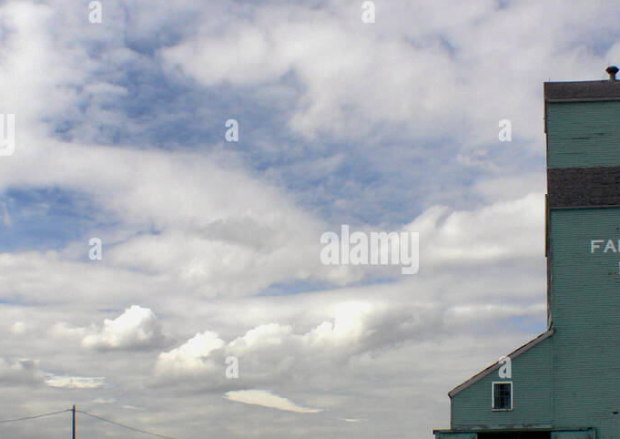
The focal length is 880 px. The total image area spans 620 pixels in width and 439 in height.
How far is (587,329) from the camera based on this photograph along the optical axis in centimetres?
3545

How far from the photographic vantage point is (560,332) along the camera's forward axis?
117 ft

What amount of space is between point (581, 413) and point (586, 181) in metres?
10.2

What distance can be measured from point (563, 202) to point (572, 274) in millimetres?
3238

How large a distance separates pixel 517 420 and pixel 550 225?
8.83 meters

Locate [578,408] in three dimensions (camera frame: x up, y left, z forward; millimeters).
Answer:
(-7661, -10923, 34632)

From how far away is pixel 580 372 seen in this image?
115 feet

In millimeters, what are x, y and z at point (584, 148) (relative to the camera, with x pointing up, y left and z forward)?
(3163, -12287, 39025)

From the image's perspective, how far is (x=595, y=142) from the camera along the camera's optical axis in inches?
1537

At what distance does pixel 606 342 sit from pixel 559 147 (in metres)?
9.27

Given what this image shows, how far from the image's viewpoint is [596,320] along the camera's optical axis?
35.5 m

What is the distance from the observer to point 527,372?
116 feet

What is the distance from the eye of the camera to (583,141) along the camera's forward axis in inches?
1541

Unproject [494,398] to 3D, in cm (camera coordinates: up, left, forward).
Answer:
(-735, -761, 3533)

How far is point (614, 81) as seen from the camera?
39.9 metres

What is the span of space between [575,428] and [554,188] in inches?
410

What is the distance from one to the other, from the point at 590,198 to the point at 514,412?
32.1 ft

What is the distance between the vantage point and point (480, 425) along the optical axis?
115 ft
